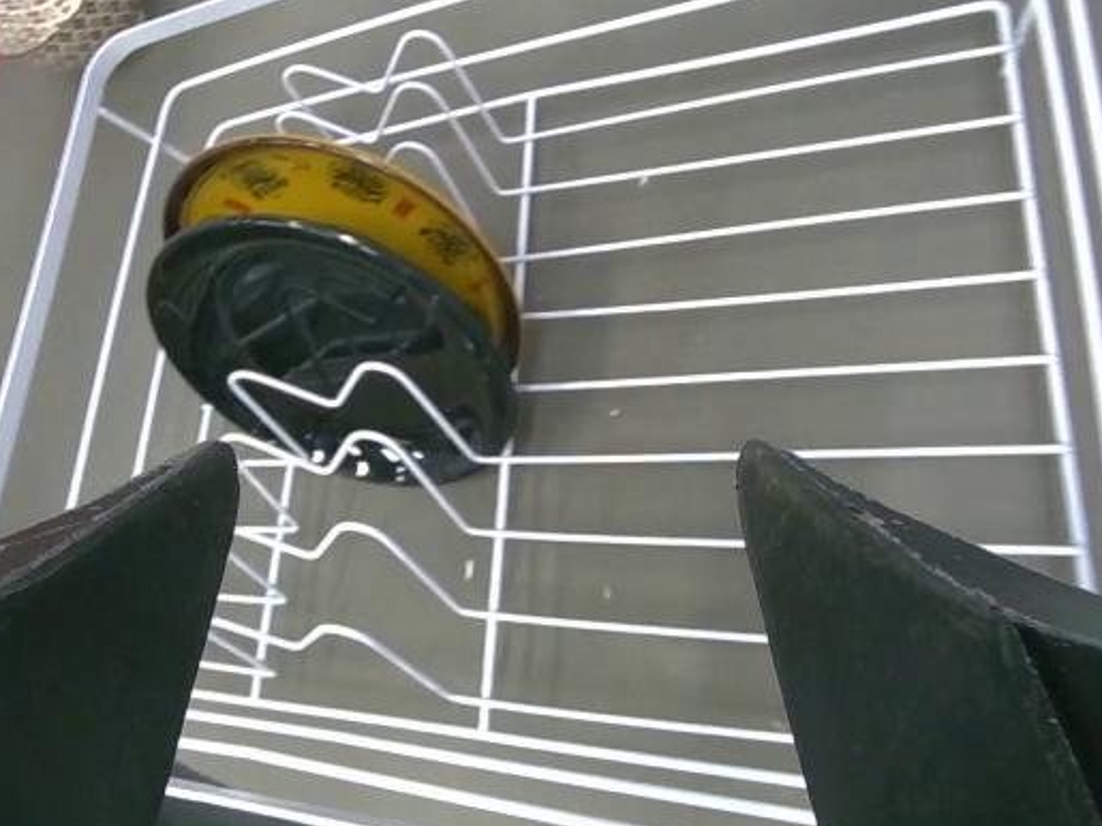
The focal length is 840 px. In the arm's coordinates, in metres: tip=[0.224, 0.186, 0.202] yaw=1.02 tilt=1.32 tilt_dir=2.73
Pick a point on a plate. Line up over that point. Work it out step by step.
Plate: at (347, 317)
Going straight down, the gripper lands at: (725, 586)
Gap right in the image ≈ -0.104 m
Gap up in the image ≈ 0.087 m
Image right, in the arm's axes = (cos(yaw), sin(yaw)) = (cos(1.02), sin(1.02)) = (0.523, 0.852)
Image up, in the arm's axes = (-sin(yaw), cos(yaw)) = (-0.852, 0.523)
Move = gap right · image right + gap up · image up = -0.104 · (0.523, 0.852) + 0.087 · (-0.852, 0.523) = (-0.129, -0.043) m
Target = tip + move = (0.224, 0.186) + (-0.129, -0.043) = (0.095, 0.143) m
Distance to move = √((-0.129)² + (-0.043)²) = 0.136 m
Lined up to begin with (within 0.02 m)? 0.136 ≥ 0.02, so no
